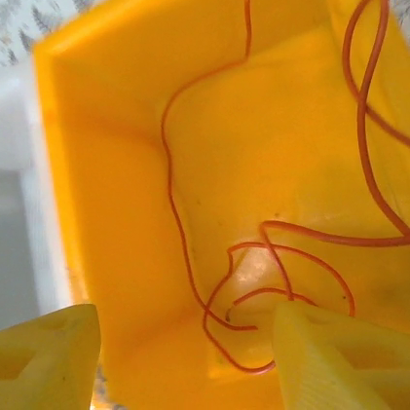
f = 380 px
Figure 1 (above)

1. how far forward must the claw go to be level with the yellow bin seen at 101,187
Approximately 67 millimetres.
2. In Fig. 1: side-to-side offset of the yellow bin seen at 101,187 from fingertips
32 millimetres left.
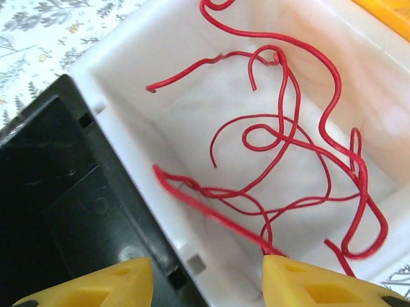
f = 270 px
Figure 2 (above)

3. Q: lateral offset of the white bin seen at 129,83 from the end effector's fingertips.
46 millimetres left.
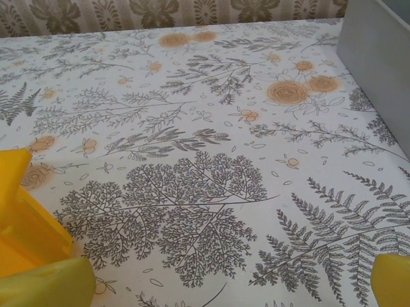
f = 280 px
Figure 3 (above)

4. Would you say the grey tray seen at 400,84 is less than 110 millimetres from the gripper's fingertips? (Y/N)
N
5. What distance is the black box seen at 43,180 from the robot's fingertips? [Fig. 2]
Approximately 157 millimetres.
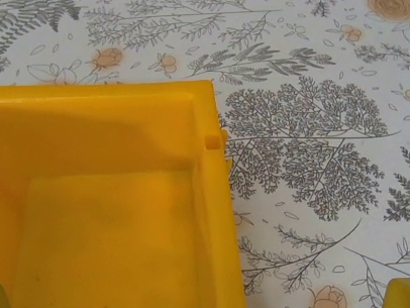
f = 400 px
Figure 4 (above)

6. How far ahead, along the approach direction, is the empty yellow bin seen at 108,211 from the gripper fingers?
Approximately 126 millimetres.
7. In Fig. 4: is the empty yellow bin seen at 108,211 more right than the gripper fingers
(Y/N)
N
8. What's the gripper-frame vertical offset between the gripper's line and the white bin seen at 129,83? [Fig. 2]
Should be 48 millimetres up.
